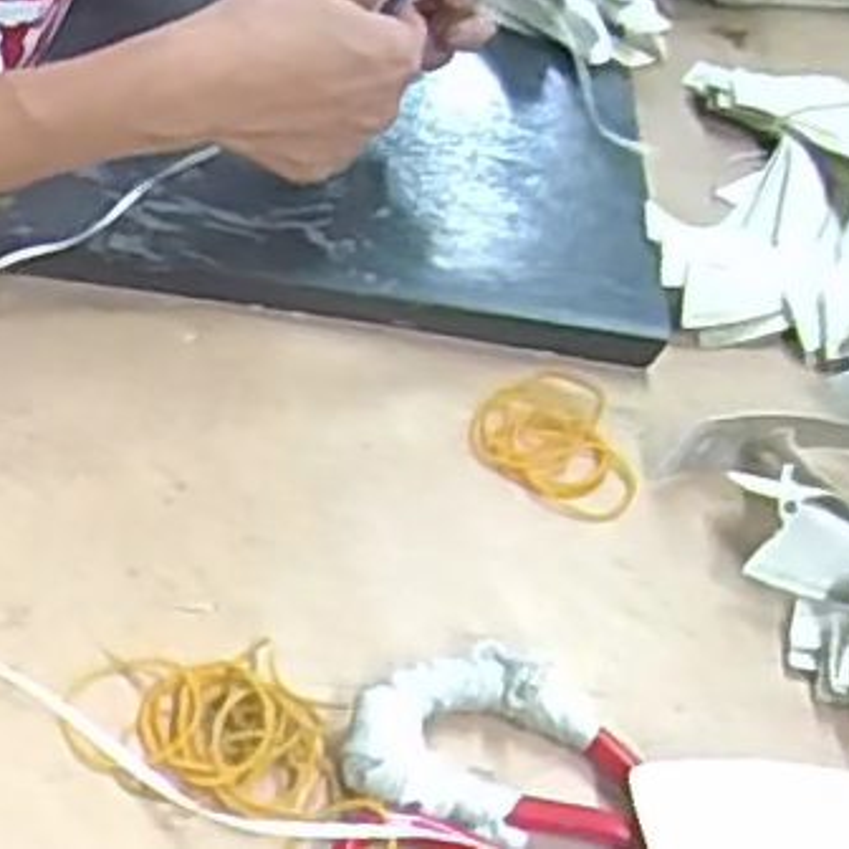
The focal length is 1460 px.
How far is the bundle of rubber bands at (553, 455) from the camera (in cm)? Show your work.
Edge pixels: (471, 451), (620, 451)
True size ≈ 5.9 cm
Size in the image = 620 - 471 = 149 px
Distance = focal length × true size / size in the image = 1460 × 5.9 / 149 = 57.8 cm
